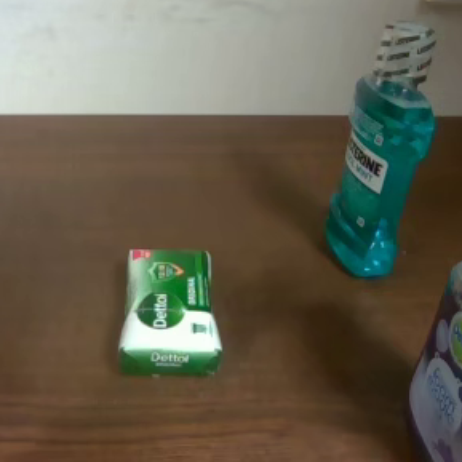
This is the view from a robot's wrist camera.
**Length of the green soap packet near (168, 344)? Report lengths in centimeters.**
7.9 centimeters

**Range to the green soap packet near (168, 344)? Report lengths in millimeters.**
285 millimeters

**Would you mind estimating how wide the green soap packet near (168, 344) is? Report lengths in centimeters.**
4.9 centimeters

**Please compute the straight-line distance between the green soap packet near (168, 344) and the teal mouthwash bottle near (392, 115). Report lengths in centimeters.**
19.7 centimeters

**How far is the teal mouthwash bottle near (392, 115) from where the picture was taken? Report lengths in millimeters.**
328 millimeters

